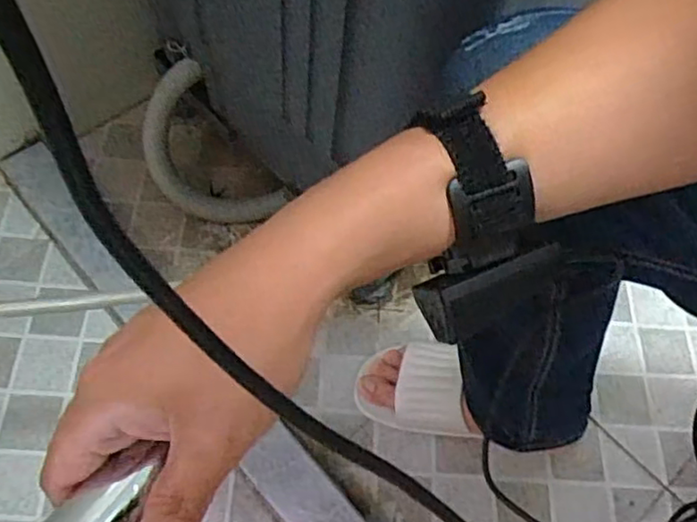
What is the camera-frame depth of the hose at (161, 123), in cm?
85.1
